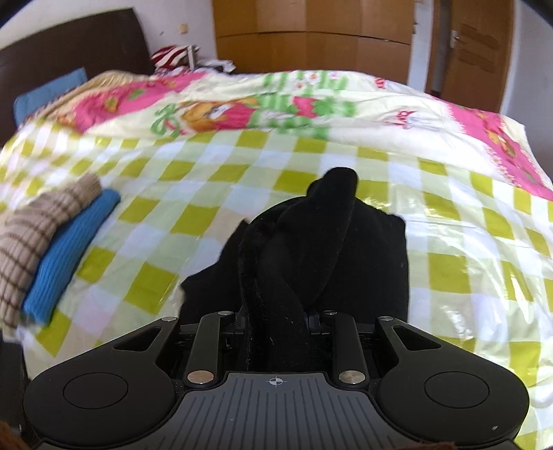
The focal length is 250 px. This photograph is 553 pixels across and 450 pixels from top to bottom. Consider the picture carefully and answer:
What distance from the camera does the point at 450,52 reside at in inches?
57.22

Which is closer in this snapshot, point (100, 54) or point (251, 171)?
point (251, 171)

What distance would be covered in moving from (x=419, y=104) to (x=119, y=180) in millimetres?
823

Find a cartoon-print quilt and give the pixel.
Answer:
(276, 107)

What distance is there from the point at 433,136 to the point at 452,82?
2146mm

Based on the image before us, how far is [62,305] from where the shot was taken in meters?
0.235

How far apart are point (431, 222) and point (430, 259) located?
0.062 m

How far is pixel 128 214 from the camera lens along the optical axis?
348mm

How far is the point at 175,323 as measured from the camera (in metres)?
0.082

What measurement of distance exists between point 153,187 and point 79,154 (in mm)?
377

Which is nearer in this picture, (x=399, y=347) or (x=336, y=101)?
(x=399, y=347)

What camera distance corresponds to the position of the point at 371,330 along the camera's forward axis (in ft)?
0.276

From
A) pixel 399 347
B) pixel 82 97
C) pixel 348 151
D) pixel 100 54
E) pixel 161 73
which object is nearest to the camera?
pixel 399 347

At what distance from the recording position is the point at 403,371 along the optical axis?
55 millimetres

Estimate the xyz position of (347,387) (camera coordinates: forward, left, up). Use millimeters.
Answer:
(53, -16, -36)

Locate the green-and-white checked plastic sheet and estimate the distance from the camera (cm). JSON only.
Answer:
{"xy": [214, 193], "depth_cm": 37.0}

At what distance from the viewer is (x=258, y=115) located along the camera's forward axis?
512 mm

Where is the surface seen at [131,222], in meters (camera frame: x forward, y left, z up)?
(0.335, 0.218, 0.023)

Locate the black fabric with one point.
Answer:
(311,263)

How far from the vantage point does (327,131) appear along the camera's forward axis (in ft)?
1.485
